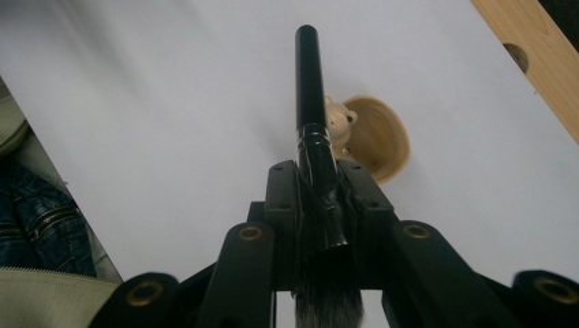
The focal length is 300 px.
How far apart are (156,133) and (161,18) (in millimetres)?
131

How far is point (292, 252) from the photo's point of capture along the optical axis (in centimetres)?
7.6

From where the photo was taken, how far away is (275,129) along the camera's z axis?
0.33 metres

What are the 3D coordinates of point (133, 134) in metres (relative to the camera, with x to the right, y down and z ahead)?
(-0.165, -0.031, 0.313)

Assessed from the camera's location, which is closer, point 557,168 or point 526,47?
point 557,168

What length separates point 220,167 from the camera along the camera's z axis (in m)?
0.32

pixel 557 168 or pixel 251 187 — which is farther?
pixel 557 168

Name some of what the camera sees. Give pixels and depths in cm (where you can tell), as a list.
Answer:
- brush handle [309, 75]
- pot [378, 137]: 30.5 cm

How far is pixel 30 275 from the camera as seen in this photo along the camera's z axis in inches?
11.29

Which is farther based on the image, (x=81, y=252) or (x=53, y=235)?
(x=81, y=252)

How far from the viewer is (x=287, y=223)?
0.08 metres

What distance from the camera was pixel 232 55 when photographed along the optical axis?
331 millimetres

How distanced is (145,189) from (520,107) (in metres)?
0.44

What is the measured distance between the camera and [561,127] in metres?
0.35

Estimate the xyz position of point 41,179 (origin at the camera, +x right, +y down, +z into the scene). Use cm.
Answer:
(-31.2, 2.0, 37.1)

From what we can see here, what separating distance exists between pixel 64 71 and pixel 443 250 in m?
0.39

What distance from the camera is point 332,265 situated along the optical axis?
0.07 m

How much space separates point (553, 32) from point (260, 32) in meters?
0.38
